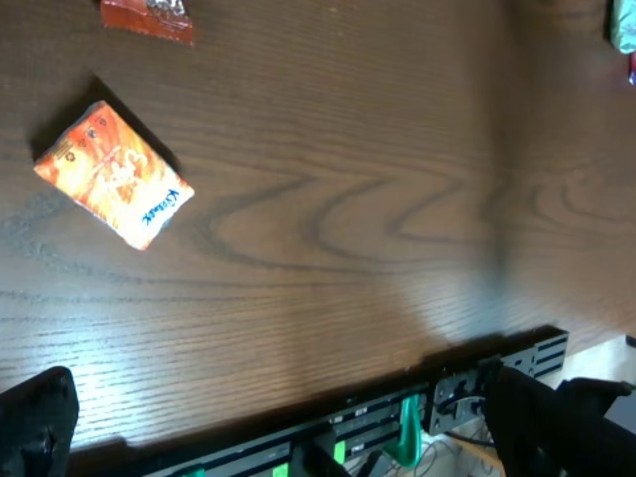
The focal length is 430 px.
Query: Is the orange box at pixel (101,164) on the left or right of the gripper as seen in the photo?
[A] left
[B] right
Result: A
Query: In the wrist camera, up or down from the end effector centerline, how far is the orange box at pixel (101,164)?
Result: Up by 0.6 centimetres.
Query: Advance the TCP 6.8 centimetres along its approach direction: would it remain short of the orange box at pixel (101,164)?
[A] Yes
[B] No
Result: A
